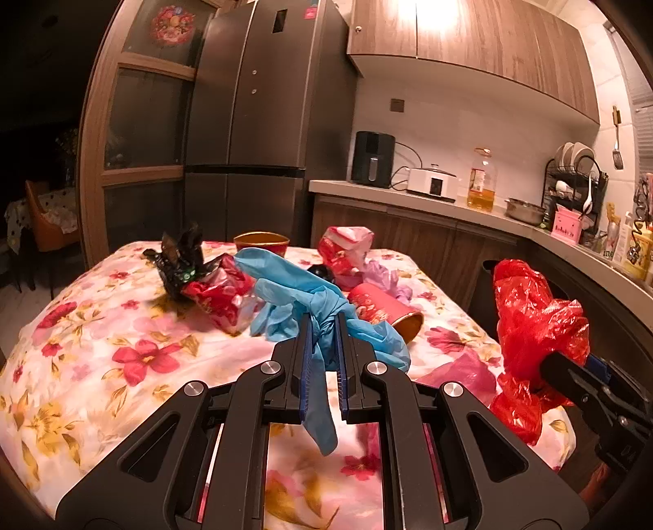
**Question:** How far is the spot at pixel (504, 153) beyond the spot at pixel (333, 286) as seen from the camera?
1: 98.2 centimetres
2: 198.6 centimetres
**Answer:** 1

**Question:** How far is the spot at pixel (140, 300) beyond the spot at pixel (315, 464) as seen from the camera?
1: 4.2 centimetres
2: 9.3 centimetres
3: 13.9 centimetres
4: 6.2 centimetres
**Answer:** 3

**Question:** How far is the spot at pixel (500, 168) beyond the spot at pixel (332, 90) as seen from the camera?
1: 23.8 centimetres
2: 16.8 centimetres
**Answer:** 2

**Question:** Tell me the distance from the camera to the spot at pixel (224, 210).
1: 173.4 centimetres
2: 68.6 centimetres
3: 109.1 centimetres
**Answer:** 3

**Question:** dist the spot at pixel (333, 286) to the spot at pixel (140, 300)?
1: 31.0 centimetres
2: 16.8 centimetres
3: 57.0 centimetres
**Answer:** 1

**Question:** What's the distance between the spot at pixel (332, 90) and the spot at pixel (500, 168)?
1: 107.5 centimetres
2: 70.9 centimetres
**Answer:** 1

